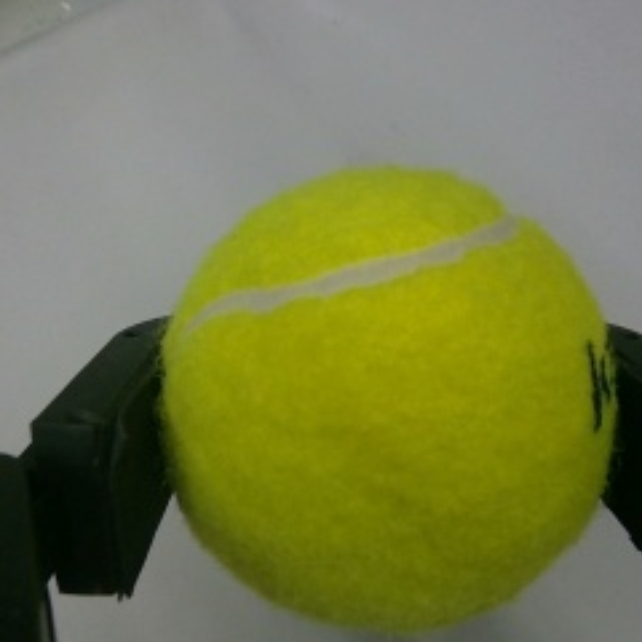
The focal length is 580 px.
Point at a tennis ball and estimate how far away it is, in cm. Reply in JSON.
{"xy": [391, 407], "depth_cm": 6.3}
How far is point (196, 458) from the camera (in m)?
0.074
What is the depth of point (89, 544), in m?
0.070
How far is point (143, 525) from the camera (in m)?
0.077
